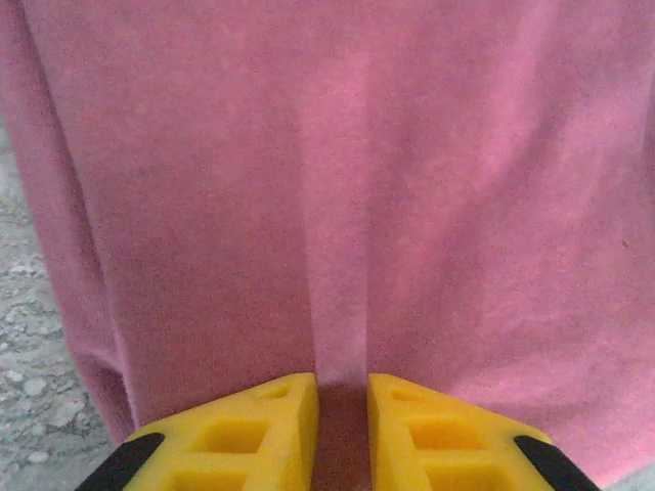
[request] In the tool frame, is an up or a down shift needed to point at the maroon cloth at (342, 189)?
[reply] up
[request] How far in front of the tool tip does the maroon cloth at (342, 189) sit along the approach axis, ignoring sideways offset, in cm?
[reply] roughly 1.8 cm
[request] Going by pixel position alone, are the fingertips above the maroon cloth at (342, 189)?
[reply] no
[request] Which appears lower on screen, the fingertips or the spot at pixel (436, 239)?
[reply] the fingertips
